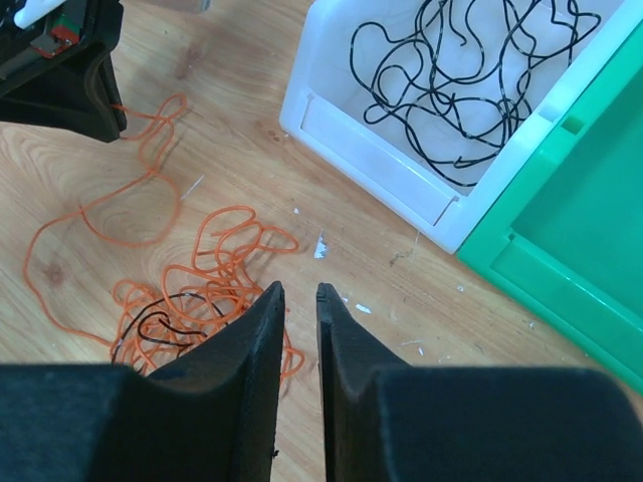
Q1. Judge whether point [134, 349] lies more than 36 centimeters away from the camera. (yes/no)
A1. No.

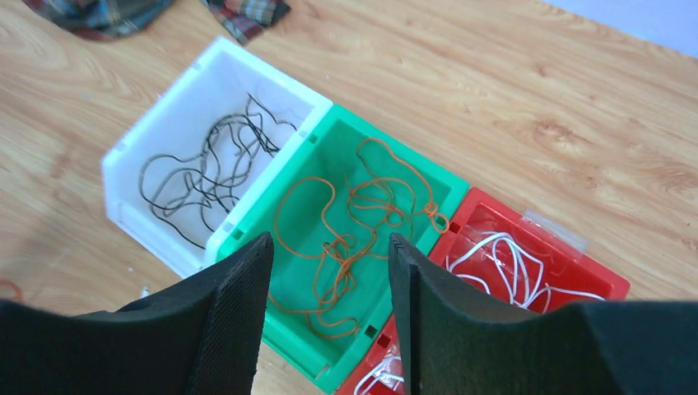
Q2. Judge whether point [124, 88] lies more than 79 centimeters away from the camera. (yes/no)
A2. No.

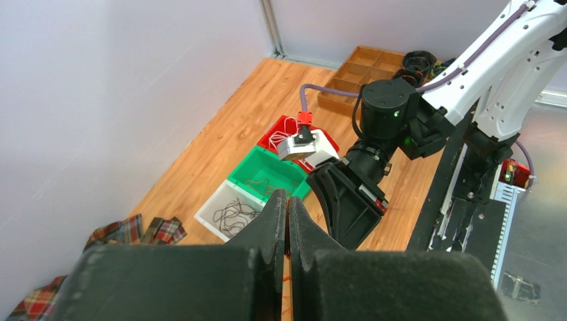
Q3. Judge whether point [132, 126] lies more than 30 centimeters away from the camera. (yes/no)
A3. Yes.

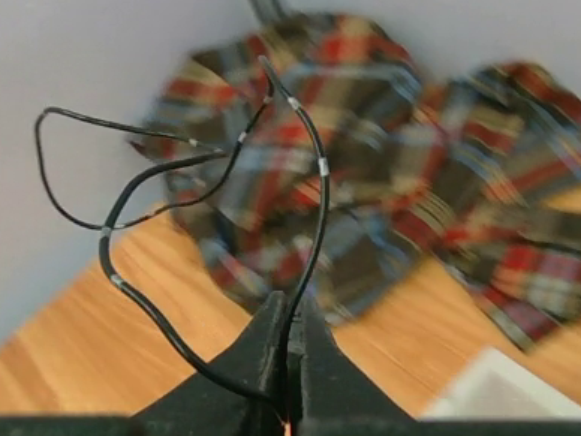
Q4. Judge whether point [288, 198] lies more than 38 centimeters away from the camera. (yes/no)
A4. Yes.

